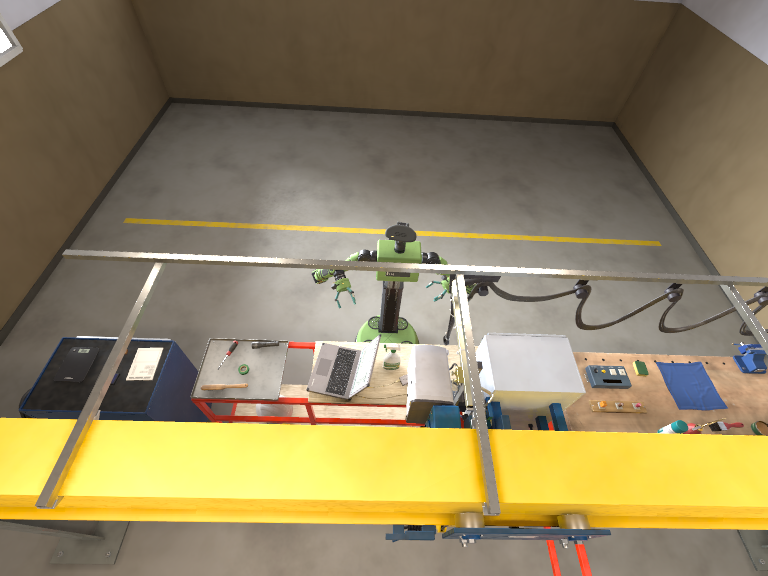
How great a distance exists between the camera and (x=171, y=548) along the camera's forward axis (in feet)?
8.21

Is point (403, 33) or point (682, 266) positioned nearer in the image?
point (682, 266)

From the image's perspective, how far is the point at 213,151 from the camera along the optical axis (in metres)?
5.21

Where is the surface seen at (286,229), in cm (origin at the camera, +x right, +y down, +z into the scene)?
(-112.6, -67.6, 436.4)

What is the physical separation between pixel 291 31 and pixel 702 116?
5.29 meters

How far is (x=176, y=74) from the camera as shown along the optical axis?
5.60 metres

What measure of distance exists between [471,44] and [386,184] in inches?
93.29

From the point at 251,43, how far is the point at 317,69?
937 mm

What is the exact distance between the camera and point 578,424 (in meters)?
2.26

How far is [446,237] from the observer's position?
14.512ft

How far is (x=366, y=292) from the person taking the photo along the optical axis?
3.87 metres

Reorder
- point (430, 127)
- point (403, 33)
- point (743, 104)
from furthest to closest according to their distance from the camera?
point (430, 127), point (403, 33), point (743, 104)

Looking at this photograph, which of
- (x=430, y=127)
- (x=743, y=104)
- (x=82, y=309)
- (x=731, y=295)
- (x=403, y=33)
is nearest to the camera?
(x=731, y=295)

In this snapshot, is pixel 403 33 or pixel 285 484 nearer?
pixel 285 484

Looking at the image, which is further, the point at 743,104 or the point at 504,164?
the point at 504,164

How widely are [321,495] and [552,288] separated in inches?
139.76

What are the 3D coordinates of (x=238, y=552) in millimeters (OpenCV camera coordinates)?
(-966, 1757, 2510)

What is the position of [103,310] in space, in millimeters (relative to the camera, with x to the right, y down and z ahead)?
(-2658, 213, 3580)

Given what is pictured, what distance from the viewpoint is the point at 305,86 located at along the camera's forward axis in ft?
18.79

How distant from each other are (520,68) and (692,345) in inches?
169.21

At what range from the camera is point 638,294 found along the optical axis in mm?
4049

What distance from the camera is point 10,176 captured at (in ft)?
10.99

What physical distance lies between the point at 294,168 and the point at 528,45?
12.069 ft
